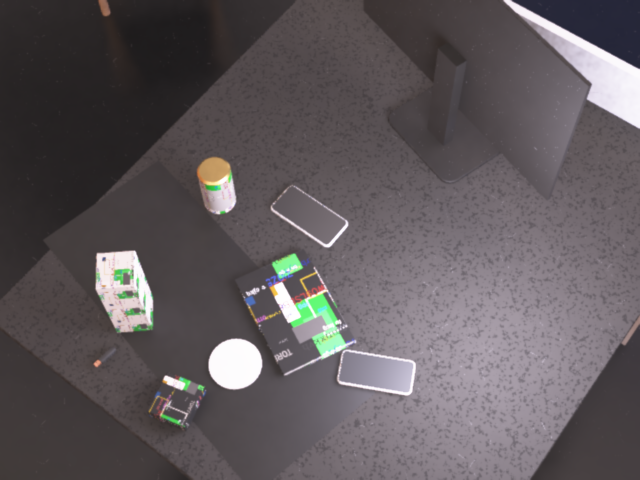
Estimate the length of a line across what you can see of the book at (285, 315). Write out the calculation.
Physical size ≈ 15.1 cm
Endpoints: (260, 329), (328, 293)
Size in the image = sqrt((328 - 260)^2 + (329 - 293)^2) = 77 px
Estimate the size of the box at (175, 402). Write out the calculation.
Physical size ≈ 8.6 cm
Endpoints: (166, 422), (187, 380)
Size in the image = sqrt((187 - 166)^2 + (422 - 380)^2) = 47 px
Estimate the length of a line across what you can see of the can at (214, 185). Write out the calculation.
Physical size ≈ 6.3 cm
Endpoints: (201, 188), (232, 182)
Size in the image = sqrt((232 - 201)^2 + (188 - 182)^2) = 32 px
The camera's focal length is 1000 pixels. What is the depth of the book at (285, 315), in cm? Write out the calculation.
Distance from the camera = focal length * physical size / size in the image = 1000 * 15.1 / 77 = 196.1 cm
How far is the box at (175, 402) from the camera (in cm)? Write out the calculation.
Distance from the camera = focal length * physical size / size in the image = 1000 * 8.6 / 47 = 183.0 cm
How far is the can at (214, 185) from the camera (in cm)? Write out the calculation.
Distance from the camera = focal length * physical size / size in the image = 1000 * 6.3 / 32 = 196.9 cm
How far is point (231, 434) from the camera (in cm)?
184.7
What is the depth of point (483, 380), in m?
1.889
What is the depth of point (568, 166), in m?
2.110
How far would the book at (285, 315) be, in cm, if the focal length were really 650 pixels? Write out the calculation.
Distance from the camera = focal length * physical size / size in the image = 650 * 15.1 / 77 = 127.5 cm
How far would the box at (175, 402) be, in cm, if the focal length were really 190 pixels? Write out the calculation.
Distance from the camera = focal length * physical size / size in the image = 190 * 8.6 / 47 = 34.8 cm
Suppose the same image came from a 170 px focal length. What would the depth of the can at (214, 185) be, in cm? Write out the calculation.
Distance from the camera = focal length * physical size / size in the image = 170 * 6.3 / 32 = 33.5 cm
